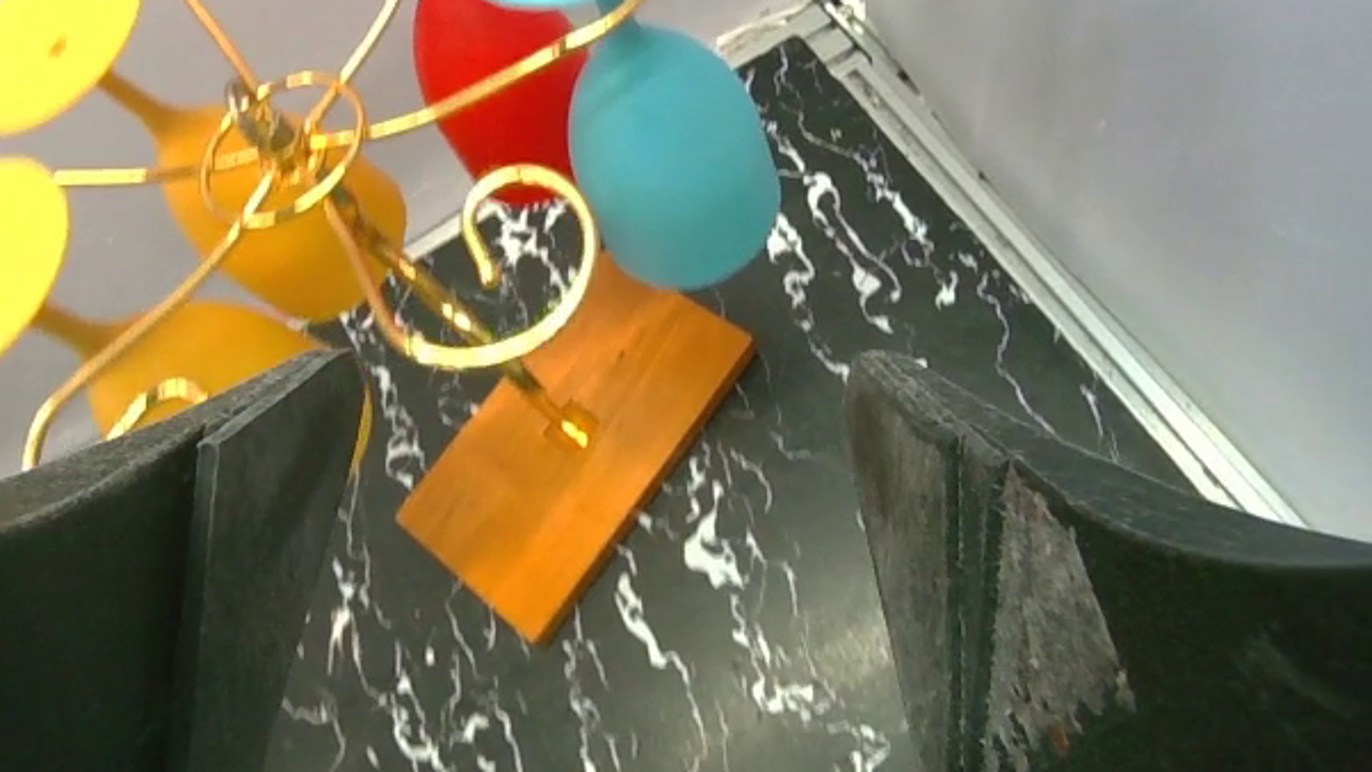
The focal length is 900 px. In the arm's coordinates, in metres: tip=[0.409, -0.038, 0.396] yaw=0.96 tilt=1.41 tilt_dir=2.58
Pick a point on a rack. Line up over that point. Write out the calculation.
Rack: at (551, 489)
Going straight down, the gripper lands at: (829, 644)
Error right in the image: about -0.149 m
Error up in the image: about 0.089 m
Image right, in the arm's axes = (cos(yaw), sin(yaw)) = (cos(0.96), sin(0.96)) = (0.574, 0.819)
Image up, in the arm's axes = (-sin(yaw), cos(yaw)) = (-0.819, 0.574)
Move = error right * image right + error up * image up = -0.149 * (0.574, 0.819) + 0.089 * (-0.819, 0.574) = (-0.158, -0.071) m
Goal = tip + move = (0.409, -0.038) + (-0.158, -0.071) = (0.251, -0.109) m
Distance to move = sqrt((-0.158)^2 + (-0.071)^2) = 0.173 m
Lined up before moving (within 0.02 m)? 0.173 >= 0.02, so no
